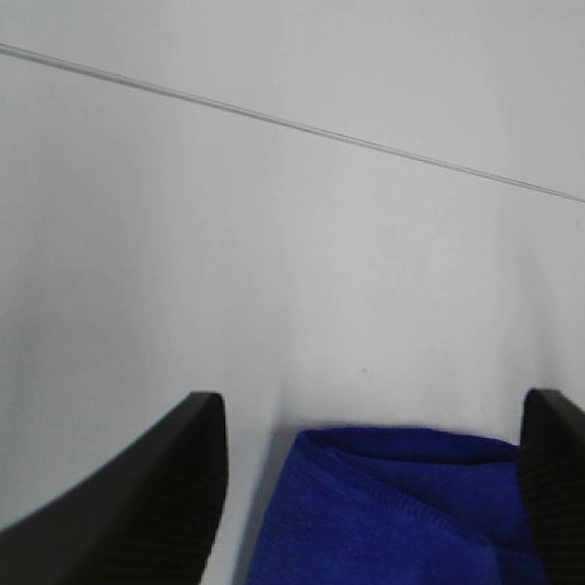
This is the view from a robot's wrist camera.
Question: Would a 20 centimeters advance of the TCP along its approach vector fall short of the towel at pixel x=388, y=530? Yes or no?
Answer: No.

